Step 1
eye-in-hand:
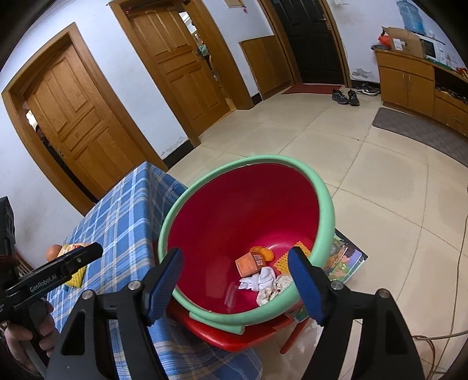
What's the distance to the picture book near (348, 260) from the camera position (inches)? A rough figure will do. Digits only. 13
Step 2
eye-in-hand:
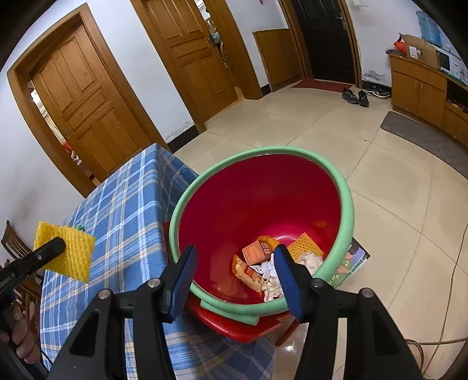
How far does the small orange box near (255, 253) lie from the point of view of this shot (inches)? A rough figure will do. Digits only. 15
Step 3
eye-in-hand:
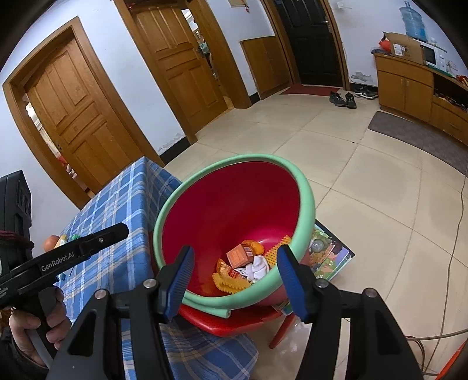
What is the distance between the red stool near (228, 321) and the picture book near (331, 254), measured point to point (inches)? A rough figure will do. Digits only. 12
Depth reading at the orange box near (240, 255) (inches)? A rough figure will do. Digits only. 16
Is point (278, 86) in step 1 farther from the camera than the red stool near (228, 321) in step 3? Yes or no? yes
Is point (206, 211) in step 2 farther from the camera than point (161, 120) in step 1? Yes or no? no
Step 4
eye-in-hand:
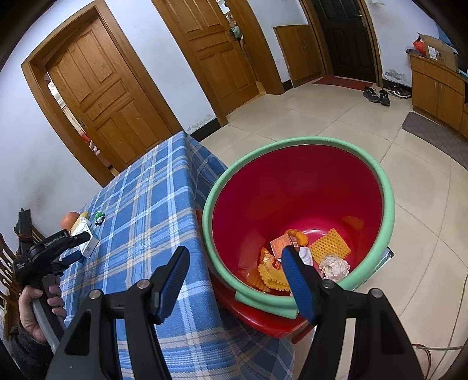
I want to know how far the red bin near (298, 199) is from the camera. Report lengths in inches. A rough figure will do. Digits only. 14
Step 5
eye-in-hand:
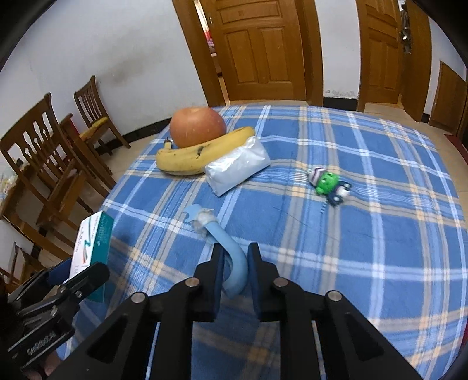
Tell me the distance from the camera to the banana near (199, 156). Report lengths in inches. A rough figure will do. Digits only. 8
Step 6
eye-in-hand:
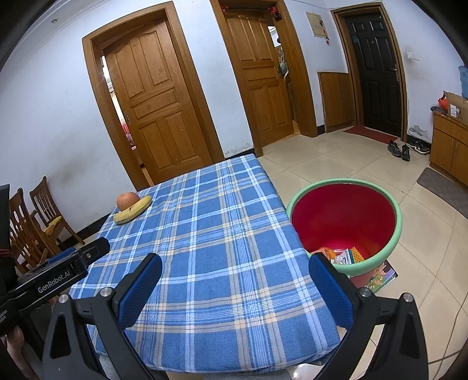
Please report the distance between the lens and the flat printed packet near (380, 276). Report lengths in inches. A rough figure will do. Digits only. 15
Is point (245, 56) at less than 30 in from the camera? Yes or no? no
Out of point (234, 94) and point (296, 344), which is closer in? point (296, 344)
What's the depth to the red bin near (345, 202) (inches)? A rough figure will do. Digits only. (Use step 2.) 6
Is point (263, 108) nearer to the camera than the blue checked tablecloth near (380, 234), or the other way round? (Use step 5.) blue checked tablecloth near (380, 234)
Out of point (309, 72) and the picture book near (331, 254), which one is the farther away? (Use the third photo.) point (309, 72)
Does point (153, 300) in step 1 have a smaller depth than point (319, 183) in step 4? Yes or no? yes
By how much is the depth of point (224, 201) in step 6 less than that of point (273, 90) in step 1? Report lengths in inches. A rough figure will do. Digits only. 68
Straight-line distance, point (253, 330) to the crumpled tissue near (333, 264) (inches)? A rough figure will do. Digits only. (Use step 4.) 8
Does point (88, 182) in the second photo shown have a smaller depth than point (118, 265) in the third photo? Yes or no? no
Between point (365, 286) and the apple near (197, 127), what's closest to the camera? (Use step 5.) point (365, 286)
